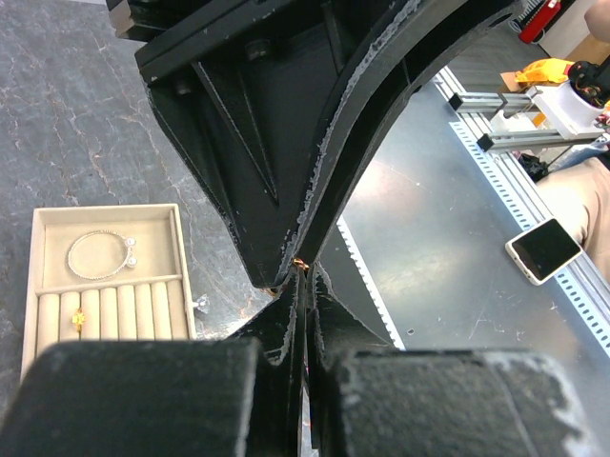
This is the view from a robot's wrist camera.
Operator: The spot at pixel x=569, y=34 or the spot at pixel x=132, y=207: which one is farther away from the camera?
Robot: spot at pixel x=569, y=34
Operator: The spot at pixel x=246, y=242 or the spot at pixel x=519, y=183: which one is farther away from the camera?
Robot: spot at pixel x=519, y=183
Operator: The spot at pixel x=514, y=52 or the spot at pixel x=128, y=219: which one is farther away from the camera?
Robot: spot at pixel x=514, y=52
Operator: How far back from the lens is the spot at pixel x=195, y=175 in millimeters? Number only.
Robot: 127
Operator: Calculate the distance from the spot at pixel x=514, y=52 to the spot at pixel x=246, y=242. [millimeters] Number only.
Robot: 3826
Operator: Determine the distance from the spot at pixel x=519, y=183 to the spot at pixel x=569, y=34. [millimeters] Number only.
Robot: 3363
